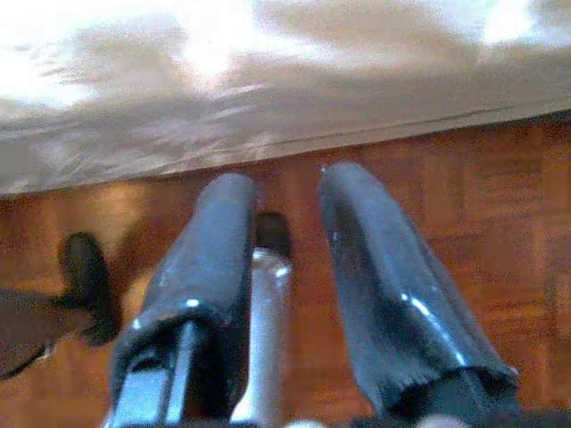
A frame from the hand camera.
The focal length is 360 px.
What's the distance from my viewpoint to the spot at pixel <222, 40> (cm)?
24.2 cm
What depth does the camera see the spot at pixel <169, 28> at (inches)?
9.2 in
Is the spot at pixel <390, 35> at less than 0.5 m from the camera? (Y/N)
Y
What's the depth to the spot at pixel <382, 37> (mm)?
253 mm
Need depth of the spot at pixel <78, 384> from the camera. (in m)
0.700 m
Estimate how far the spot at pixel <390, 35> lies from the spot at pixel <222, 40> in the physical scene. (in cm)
12.0 cm
